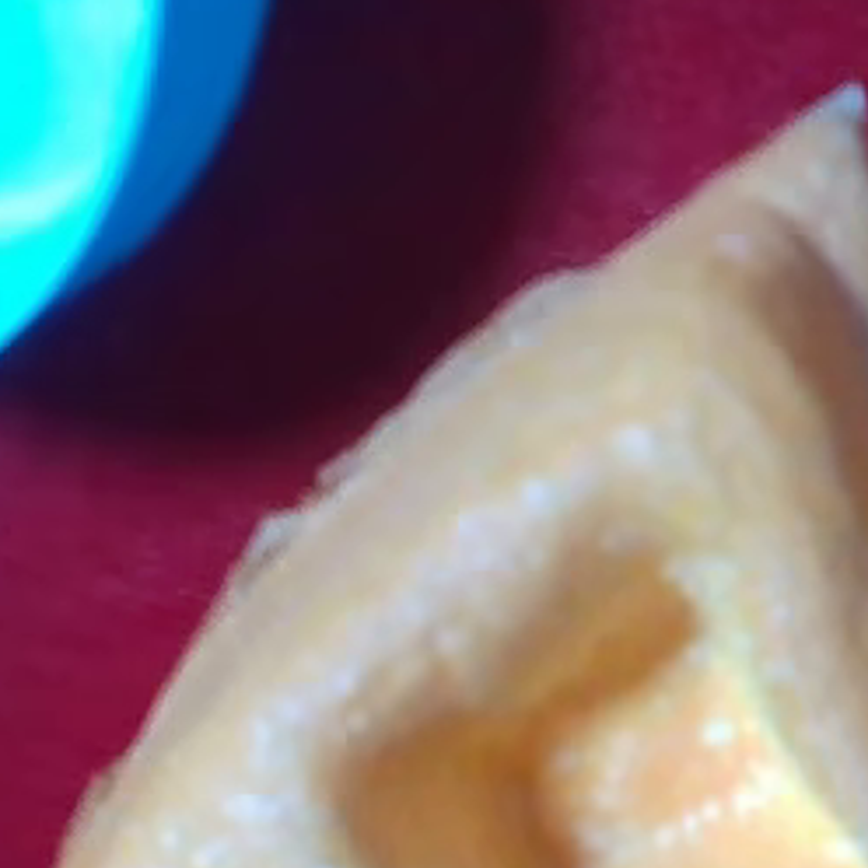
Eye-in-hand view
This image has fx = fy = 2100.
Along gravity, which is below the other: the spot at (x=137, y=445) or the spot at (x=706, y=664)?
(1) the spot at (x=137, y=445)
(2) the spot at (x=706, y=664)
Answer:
1
